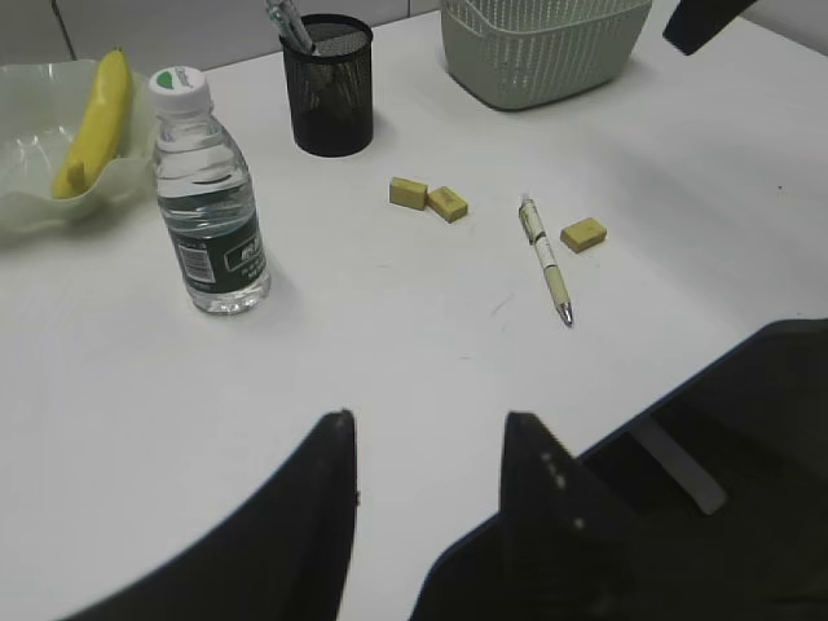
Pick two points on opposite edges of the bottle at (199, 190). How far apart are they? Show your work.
Physical size ≈ 5.6 cm
Edges: (157, 199), (250, 181)
Size in the image = √((250 − 157)² + (199 − 181)²) = 95 px
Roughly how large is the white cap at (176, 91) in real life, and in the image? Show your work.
Physical size ≈ 2.9 cm
Edges: (152, 95), (207, 86)
Size in the image = √((207 − 152)² + (95 − 86)²) = 56 px
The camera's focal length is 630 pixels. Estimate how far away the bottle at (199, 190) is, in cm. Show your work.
Distance = focal length × physical size / size in the image = 630 × 5.6 / 95 = 37.1 cm
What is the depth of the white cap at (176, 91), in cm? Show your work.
Distance = focal length × physical size / size in the image = 630 × 2.9 / 56 = 32.6 cm
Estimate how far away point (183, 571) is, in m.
0.070
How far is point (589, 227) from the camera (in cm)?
52.3
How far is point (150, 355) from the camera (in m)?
0.433
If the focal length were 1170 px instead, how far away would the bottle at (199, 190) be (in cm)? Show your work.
Distance = focal length × physical size / size in the image = 1170 × 5.6 / 95 = 69.0 cm
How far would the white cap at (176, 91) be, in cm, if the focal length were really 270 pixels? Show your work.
Distance = focal length × physical size / size in the image = 270 × 2.9 / 56 = 14.0 cm
